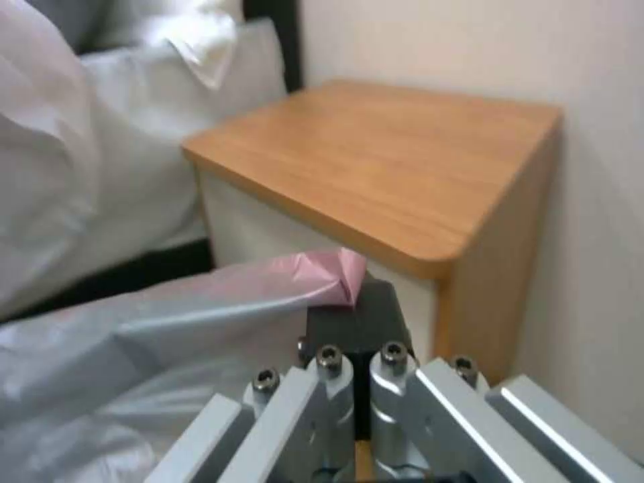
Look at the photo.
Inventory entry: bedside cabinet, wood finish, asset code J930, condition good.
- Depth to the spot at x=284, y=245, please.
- 37.5 centimetres
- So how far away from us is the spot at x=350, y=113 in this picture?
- 48.2 centimetres
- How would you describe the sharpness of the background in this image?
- Somewhat blurry
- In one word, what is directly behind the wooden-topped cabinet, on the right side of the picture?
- Wall
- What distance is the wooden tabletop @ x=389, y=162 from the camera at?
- 34.3 centimetres
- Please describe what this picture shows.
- A metallic gripper is positioned in front of a silvery and pink sheet of material, with a wooden-topped cabinet standing against a pale wall and white bags or cushions to the left.
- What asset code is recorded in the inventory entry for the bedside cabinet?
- J930
